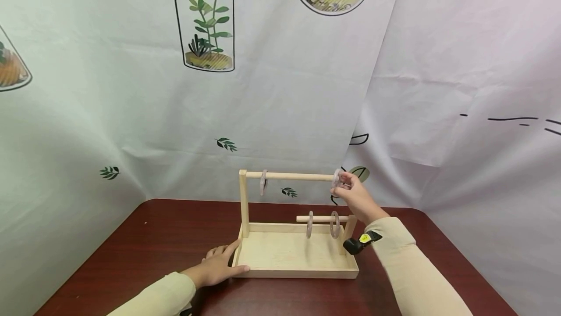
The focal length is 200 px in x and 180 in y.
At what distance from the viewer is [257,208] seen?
753 millimetres

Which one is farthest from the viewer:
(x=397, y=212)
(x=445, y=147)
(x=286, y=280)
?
(x=397, y=212)

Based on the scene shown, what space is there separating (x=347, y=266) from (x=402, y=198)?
37.4 cm

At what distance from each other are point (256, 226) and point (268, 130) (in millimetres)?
314

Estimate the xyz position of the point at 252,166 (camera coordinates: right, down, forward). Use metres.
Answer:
(-0.101, 0.028, 0.630)

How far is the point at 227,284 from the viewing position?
47.0 centimetres

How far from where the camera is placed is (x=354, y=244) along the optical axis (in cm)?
38.2

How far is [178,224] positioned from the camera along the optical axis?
1.972 feet

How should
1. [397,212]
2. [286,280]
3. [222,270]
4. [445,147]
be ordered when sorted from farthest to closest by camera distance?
[397,212] > [445,147] > [286,280] > [222,270]

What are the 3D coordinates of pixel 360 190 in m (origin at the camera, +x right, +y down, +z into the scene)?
(0.162, 0.076, 0.435)

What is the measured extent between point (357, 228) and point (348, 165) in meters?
0.230

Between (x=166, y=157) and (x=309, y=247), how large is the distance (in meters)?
0.500

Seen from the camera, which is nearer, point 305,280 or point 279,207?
point 305,280

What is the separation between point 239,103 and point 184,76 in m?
0.138

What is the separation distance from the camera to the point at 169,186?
664 mm

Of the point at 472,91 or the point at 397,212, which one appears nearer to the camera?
the point at 472,91

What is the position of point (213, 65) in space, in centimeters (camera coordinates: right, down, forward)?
(-16.3, -23.5, 46.1)

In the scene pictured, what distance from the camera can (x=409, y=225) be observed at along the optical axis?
2.012 feet

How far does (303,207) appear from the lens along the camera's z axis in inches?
29.03

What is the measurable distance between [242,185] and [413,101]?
0.510 meters

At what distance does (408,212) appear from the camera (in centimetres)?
69.1

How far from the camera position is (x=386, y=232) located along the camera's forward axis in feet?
1.180

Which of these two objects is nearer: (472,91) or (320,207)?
(472,91)
